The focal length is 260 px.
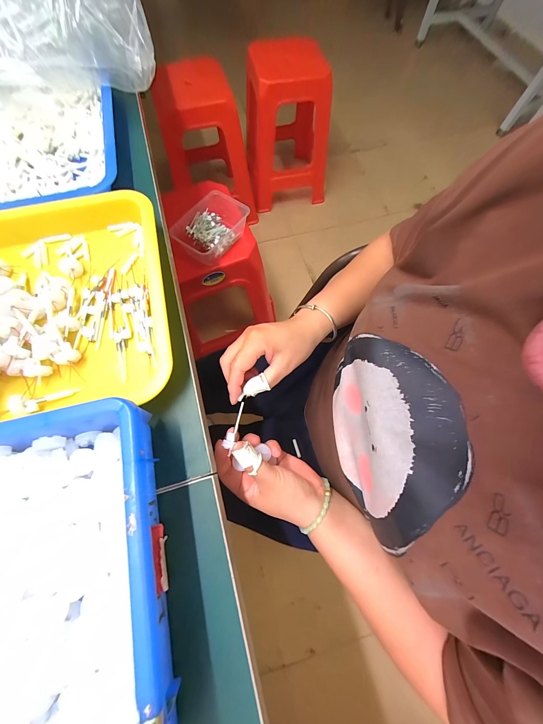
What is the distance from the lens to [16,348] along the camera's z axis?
240 mm

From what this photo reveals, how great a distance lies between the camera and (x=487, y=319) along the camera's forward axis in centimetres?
18.5

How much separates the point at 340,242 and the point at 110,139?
1.121 meters

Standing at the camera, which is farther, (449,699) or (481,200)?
(449,699)

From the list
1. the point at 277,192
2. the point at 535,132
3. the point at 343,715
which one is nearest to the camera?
the point at 535,132

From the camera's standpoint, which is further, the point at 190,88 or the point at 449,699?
the point at 190,88

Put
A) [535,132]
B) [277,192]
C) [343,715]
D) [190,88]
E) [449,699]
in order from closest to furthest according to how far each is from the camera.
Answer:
[535,132], [449,699], [343,715], [190,88], [277,192]

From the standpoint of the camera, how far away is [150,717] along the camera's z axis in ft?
0.450

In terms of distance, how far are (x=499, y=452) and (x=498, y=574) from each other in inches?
2.81

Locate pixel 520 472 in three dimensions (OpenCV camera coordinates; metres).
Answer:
(0.161, 0.071, 0.166)

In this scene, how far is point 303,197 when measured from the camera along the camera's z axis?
4.108 feet

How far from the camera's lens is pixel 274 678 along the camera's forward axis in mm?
686

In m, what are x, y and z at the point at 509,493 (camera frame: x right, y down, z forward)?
(0.153, 0.085, 0.165)

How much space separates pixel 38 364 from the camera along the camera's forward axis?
248 millimetres

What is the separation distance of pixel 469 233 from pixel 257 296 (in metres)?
0.578

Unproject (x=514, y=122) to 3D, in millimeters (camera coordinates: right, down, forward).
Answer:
(1256, -1238, 1327)

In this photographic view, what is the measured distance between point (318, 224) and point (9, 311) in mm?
1244

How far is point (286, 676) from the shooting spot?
27.42 inches

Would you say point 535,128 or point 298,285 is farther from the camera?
point 298,285

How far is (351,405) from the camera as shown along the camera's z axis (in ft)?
0.942

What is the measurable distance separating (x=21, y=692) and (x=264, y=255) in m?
1.221

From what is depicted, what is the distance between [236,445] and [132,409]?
11.2 centimetres

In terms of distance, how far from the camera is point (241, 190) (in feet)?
3.832
